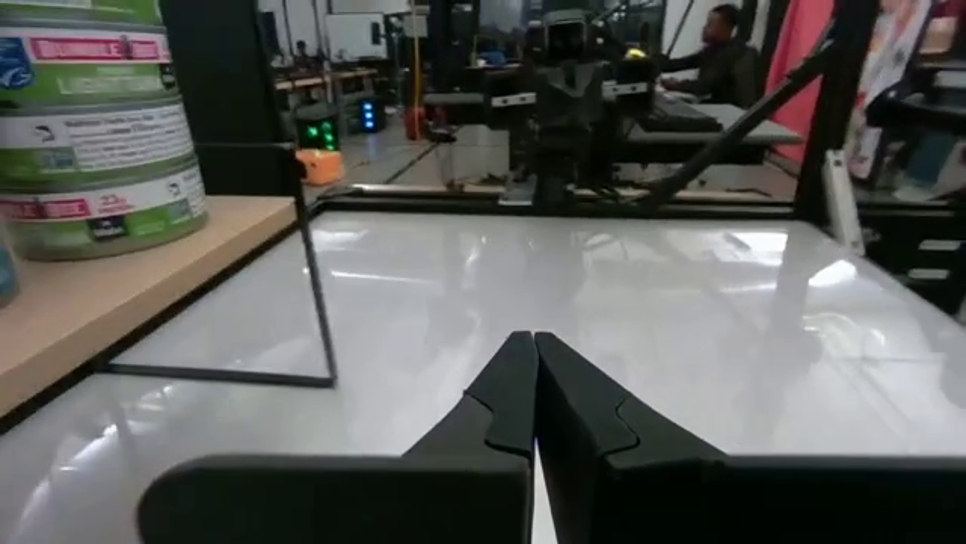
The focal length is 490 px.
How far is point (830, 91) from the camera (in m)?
0.66
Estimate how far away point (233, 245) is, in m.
0.25
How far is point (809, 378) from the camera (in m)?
0.35
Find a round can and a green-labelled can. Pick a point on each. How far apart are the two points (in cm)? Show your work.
Round can: at (109, 219), depth ≈ 21.9 cm
Green-labelled can: at (98, 62), depth ≈ 20.2 cm
Offset across the image ≈ 6.4 cm
Depth offset = 21.9 − 20.2 = 1.7 cm
Total distance = √(offset across the image² + depth offset²) = √(6.4² + 1.7²) = 6.6 cm
